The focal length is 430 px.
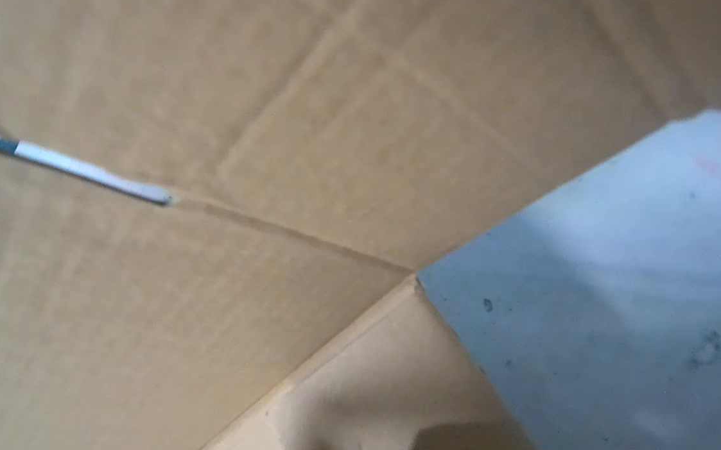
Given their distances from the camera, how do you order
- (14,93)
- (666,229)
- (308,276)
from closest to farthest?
(14,93) → (308,276) → (666,229)

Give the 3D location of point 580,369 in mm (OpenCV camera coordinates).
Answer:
(54, 34, 115)

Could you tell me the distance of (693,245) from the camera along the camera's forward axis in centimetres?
11.0

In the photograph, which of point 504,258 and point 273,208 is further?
point 504,258

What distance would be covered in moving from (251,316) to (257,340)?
1.2 cm

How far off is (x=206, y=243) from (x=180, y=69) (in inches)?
1.15

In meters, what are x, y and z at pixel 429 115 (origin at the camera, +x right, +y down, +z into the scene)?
(0.009, -0.014, 0.061)

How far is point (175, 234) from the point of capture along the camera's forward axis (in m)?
0.063

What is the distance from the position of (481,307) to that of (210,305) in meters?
0.081

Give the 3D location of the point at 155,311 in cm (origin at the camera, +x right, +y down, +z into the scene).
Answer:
(-3.8, 1.5, 7.6)

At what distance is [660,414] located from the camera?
105 millimetres

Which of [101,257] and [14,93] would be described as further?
[101,257]

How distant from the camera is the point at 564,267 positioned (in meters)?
0.123

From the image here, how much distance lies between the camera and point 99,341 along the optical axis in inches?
3.03

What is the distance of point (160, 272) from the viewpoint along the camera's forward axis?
0.226ft

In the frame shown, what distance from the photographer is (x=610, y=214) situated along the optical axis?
0.396 feet

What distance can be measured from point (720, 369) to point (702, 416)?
10mm

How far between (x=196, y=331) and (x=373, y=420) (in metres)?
0.052

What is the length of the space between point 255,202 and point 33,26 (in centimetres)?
3.3

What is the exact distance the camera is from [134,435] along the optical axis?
0.114m

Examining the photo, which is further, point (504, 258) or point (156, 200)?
point (504, 258)

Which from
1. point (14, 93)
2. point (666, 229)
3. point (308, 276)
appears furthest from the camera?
point (666, 229)

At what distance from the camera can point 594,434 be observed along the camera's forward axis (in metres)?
0.110
